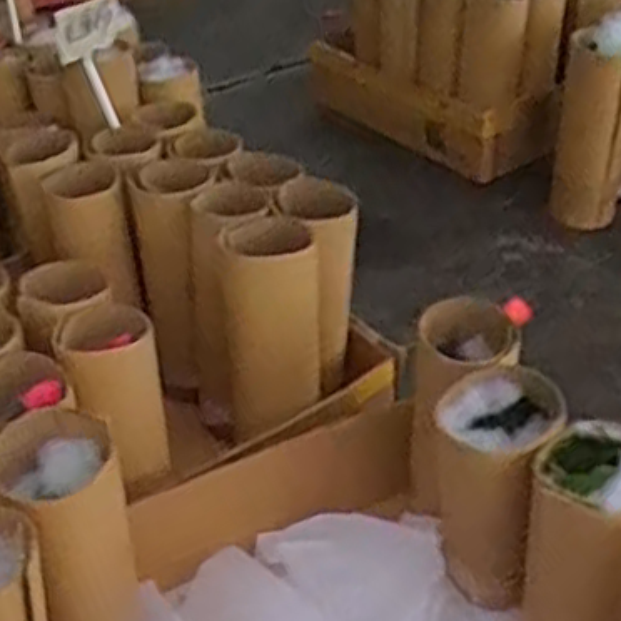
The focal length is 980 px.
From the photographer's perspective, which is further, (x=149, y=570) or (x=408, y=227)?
(x=408, y=227)

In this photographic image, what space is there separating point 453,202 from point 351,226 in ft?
1.885

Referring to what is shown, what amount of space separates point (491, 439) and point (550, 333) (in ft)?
1.848

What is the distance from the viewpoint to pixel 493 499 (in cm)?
81.5

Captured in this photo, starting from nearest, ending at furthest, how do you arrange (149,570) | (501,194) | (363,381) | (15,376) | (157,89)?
1. (15,376)
2. (149,570)
3. (363,381)
4. (157,89)
5. (501,194)

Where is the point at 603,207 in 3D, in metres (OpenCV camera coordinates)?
(0.455, -0.161, 1.551)

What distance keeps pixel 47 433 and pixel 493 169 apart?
110.3 centimetres

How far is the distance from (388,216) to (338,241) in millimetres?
736

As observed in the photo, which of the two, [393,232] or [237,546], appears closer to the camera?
[237,546]

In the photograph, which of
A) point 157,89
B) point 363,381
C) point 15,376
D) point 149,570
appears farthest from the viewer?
point 157,89

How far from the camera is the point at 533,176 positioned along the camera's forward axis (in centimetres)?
172.0

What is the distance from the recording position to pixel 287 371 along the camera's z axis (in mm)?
1135

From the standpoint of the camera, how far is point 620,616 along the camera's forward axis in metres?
0.760

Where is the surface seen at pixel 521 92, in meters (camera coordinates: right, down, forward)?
(0.348, -0.359, 1.621)

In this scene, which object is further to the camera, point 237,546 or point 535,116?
point 535,116

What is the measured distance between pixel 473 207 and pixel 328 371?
1.756 feet

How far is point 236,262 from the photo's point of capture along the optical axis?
1065mm

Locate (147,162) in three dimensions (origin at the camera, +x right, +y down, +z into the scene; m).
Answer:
(-0.195, -0.177, 1.161)

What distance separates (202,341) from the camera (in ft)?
3.909

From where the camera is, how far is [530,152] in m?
1.705

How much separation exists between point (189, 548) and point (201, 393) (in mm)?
280

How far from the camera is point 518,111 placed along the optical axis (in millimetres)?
1645

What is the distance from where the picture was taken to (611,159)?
146.6 cm
